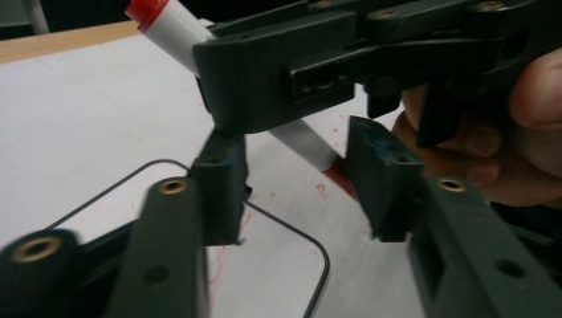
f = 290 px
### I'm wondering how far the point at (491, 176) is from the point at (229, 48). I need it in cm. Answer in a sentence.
The distance separating the point at (229, 48) and the point at (491, 176) is roughly 12.1 cm.

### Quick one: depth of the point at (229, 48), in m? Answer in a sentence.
Seen from the camera, the point at (229, 48) lies at a depth of 0.063 m.

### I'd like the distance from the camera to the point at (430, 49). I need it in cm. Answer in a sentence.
The z-distance from the camera to the point at (430, 49) is 7.1 cm.

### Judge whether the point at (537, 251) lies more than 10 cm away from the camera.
no

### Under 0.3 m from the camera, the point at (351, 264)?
yes

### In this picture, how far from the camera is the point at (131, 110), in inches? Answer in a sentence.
The z-distance from the camera to the point at (131, 110) is 11.2 in.

